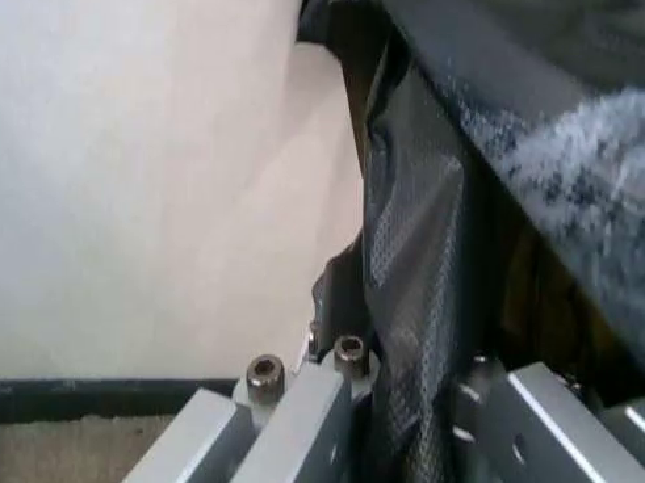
**Question:** Check whether the distance from the camera to the spot at (13, 260) is below 20 cm.
**Answer:** no

**Question:** Could you estimate how far the spot at (61, 193) is from the camera? I need it in cm. A rough figure will do.
**Answer:** ~39 cm

**Question:** How far off is the spot at (61, 193) from the spot at (221, 357)? I need it in cm. A rough figure will do.
**Answer:** ~23 cm

**Question:** depth of the spot at (134, 362)
I need it in cm. A rough figure will do.
**Answer:** ~52 cm

**Question:** Give me the range from the camera to the spot at (53, 230). I need it in cm. A rough figure will do.
**Answer:** ~41 cm

